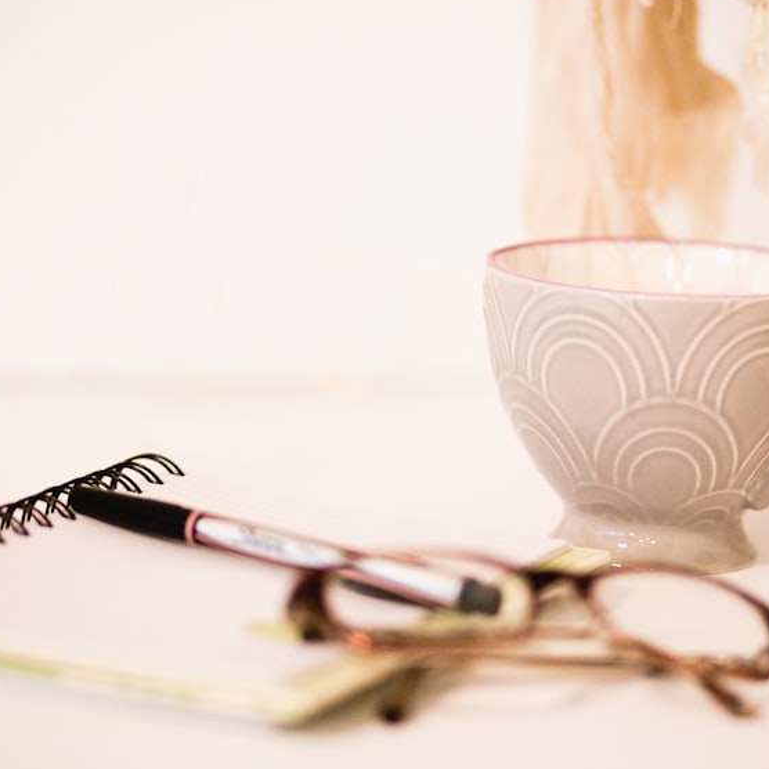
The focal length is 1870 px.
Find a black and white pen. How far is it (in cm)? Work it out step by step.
Location: (282, 548)
Endpoints: (71, 494), (498, 602)
Size in the image = sqrt((498 - 71)**2 + (602 - 494)**2) = 440 px
Real size ~ 12.1 cm
Depth = focal length * real size / size in the image = 1870 * 12.1 / 440 = 51.4 cm
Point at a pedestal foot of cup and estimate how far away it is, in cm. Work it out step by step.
Location: (661, 544)
Endpoints: (556, 531), (755, 553)
Size in the image = sqrt((755 - 556)**2 + (553 - 531)**2) = 200 px
Real size ~ 6.1 cm
Depth = focal length * real size / size in the image = 1870 * 6.1 / 200 = 57.0 cm
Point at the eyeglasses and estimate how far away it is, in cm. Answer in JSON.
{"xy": [541, 620], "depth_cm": 51.7}
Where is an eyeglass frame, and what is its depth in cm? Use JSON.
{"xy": [531, 625], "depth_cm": 48.2}
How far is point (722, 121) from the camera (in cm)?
72.2
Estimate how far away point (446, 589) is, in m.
0.492
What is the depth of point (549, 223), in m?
0.721
